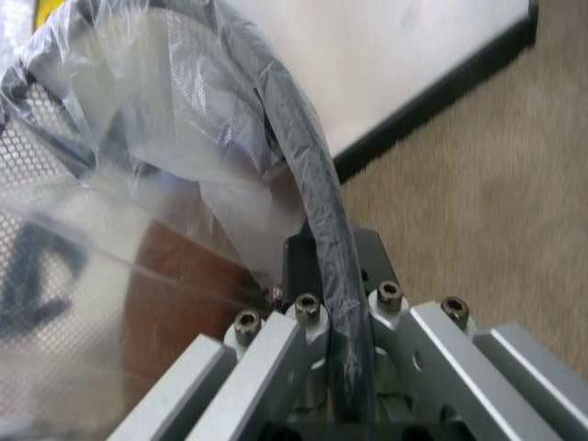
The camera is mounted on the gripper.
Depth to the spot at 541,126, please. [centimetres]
About 42.4 centimetres

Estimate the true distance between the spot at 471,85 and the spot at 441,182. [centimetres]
About 14.6 centimetres

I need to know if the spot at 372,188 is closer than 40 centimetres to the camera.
No

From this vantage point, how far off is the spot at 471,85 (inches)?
About 19.4 inches

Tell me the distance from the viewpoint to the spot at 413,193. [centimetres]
About 47.5 centimetres

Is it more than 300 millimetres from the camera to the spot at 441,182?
Yes

